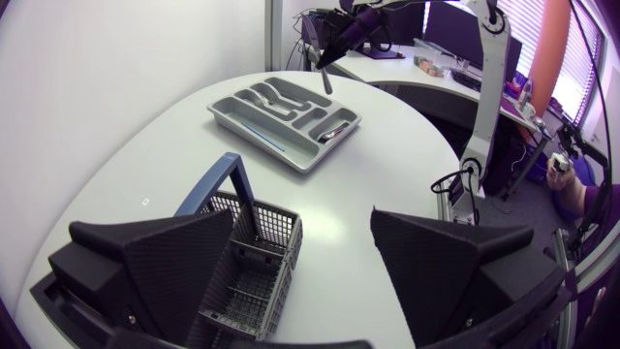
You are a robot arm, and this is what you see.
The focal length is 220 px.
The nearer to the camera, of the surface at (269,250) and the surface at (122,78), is the surface at (269,250).
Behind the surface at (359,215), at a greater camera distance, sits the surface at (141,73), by 13.1 cm.
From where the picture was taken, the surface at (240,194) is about 26.5 cm away.
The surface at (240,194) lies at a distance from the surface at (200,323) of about 17.2 cm.
